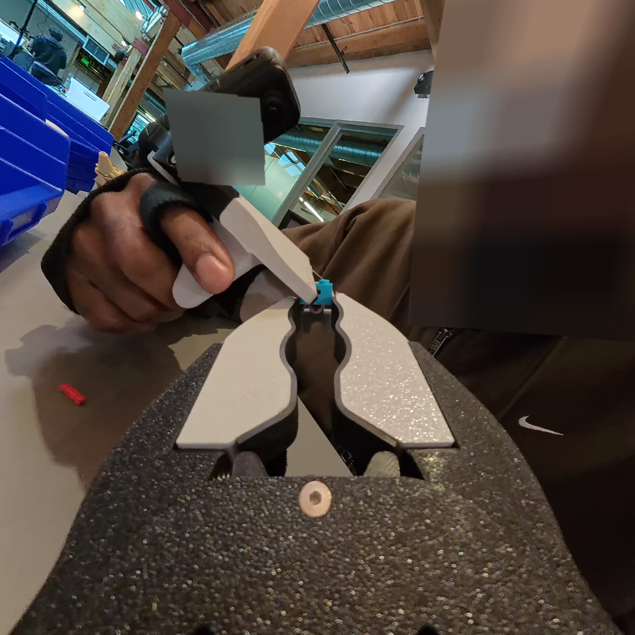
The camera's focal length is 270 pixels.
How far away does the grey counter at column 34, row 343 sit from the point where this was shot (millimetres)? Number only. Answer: 171
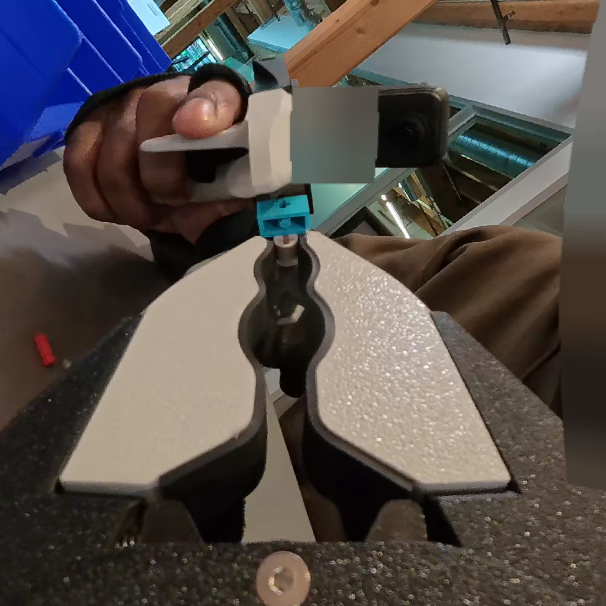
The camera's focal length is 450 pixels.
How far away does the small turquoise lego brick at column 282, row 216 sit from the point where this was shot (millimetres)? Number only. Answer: 132
